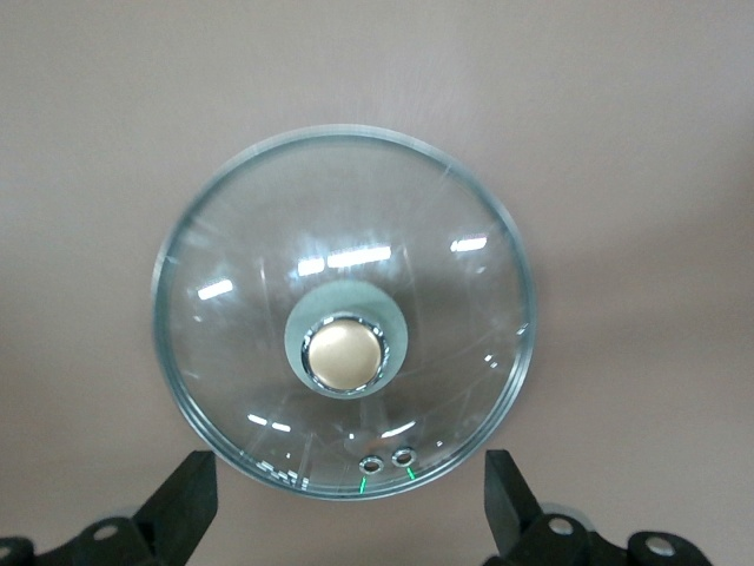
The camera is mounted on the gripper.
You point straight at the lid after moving 1.0 centimeters left and 5.1 centimeters up.
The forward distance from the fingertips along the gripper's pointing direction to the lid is 9.2 centimeters.
